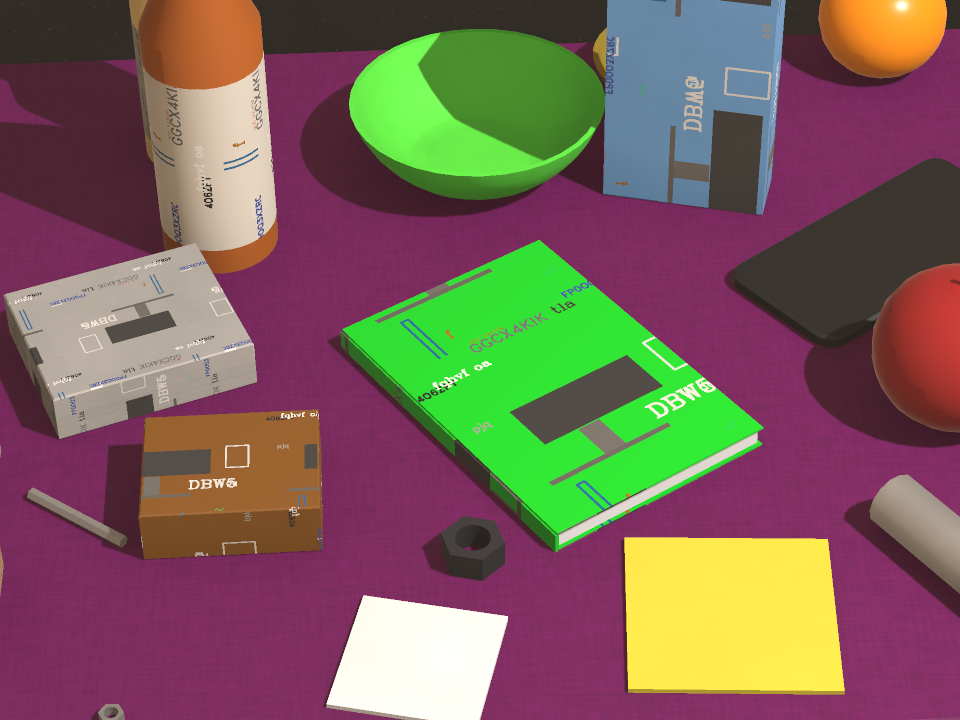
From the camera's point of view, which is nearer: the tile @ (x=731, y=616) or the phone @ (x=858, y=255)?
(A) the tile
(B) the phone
A
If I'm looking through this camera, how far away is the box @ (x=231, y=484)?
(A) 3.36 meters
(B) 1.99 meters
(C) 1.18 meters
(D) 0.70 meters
C
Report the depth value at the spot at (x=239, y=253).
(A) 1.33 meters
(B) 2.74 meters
A
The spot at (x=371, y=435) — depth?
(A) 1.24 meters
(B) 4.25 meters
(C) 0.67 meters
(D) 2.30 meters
A
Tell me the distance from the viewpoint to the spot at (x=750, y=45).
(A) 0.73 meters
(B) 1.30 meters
B
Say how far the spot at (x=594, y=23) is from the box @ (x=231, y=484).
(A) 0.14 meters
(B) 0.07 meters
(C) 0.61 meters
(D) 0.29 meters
C
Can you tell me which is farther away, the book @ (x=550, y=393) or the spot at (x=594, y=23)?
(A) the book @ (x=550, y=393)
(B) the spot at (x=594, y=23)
B
